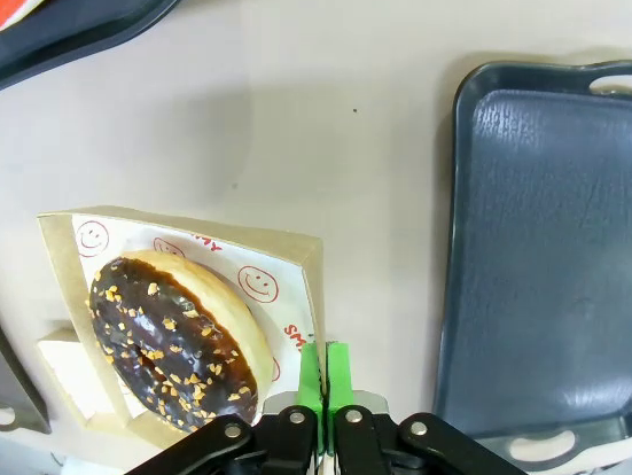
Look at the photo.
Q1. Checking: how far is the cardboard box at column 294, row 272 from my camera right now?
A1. 13.7 centimeters

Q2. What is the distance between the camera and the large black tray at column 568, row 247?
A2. 28.1 centimeters

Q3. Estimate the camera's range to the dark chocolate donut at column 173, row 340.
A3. 13.9 centimeters

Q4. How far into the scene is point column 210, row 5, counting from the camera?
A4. 23.5 centimeters

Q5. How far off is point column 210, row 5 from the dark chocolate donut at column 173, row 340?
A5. 21.2 centimeters

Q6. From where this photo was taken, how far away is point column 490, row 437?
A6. 38.5 centimeters

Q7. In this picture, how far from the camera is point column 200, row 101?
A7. 26.5 centimeters

